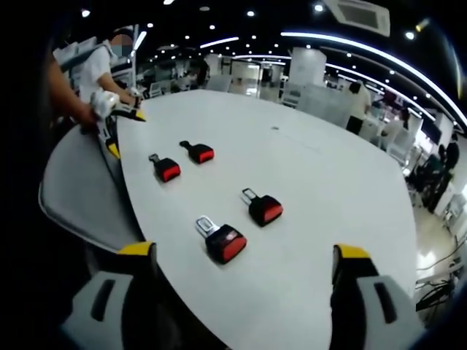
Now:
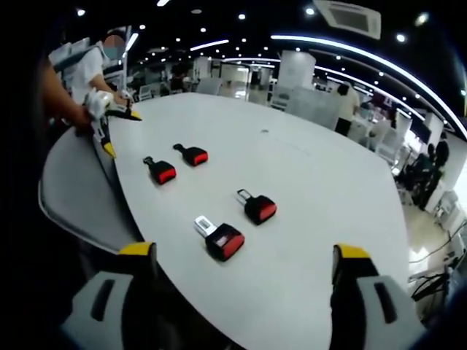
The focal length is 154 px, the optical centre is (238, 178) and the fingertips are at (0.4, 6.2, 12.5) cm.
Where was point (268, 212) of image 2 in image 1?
[273, 213]
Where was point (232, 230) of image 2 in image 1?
[234, 231]
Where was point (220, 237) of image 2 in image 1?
[221, 239]
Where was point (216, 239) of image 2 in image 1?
[216, 241]
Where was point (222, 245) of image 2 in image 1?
[222, 247]
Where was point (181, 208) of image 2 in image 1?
[184, 206]
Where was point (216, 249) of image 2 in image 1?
[216, 251]
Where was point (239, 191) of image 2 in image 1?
[244, 190]
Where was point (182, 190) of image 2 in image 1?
[187, 188]
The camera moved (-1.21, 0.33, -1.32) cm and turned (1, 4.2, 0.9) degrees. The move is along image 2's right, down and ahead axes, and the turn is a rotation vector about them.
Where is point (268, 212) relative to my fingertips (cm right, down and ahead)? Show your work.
Same point in image 1: (273, 213)
Lens distortion: small
With the camera's turn undone = (273, 213) rotated by (-1, -4.2, -0.9) degrees = (262, 215)
Parallax in x = 262 - 268 = -6 px, too small to triangulate
Estimated depth ~ 27.6 cm
Right of the camera ~ 5.4 cm
Down from the camera ~ 6.3 cm
Offset = (right, down, depth) - fingertips = (5.4, 6.3, 27.6) - (0.4, 6.2, 12.5) = (5.0, 0.1, 15.1) cm
If I closed now, would that point be between the fingertips? no
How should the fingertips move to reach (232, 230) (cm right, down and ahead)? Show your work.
Same point in image 1: (234, 231)
Lens distortion: small
With the camera's turn undone = (234, 231) rotated by (-1, -4.2, -0.9) degrees = (223, 234)
Parallax in x = 223 - 232 = -9 px, too small to triangulate
Estimated depth ~ 23.2 cm
Right of the camera ~ -1.0 cm
Down from the camera ~ 8.1 cm
Offset = (right, down, depth) - fingertips = (-1.0, 8.1, 23.2) - (0.4, 6.2, 12.5) = (-1.4, 1.9, 10.7) cm
If I closed now, would that point be between the fingertips? no
